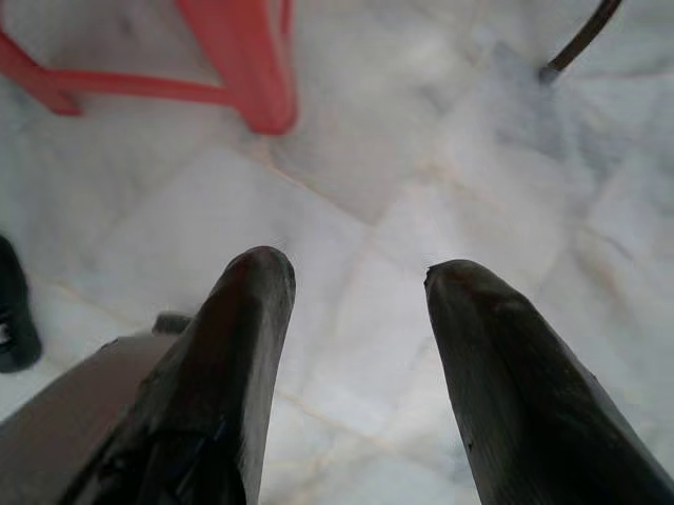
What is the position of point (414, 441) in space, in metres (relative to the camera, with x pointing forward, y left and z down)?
(0.669, -0.128, 0.307)

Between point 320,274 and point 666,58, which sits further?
point 666,58

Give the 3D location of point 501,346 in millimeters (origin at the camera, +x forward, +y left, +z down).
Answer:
(64, -26, 15)

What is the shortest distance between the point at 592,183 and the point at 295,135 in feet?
1.612

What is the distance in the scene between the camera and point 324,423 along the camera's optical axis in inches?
25.66

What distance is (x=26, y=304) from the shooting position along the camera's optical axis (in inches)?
23.71

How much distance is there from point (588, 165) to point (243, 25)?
611mm

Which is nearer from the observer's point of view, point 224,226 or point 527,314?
point 527,314

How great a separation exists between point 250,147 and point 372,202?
19.4cm

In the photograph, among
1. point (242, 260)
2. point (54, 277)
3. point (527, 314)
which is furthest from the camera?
point (54, 277)

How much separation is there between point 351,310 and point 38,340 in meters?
0.450

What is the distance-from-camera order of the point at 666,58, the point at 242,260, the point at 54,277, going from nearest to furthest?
the point at 242,260 < the point at 54,277 < the point at 666,58

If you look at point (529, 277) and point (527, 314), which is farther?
point (529, 277)

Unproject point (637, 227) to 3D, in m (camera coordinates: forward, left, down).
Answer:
(0.719, -0.519, -0.032)

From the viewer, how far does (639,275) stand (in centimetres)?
72.7

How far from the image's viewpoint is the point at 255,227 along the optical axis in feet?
2.040

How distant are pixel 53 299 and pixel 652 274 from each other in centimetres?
96.0

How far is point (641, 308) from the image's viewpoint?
0.736m

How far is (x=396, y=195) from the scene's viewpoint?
2.097 feet

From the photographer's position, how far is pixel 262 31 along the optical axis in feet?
1.139

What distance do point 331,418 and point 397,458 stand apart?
12.7 centimetres

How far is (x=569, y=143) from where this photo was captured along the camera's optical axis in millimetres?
681

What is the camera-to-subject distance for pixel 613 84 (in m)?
0.706
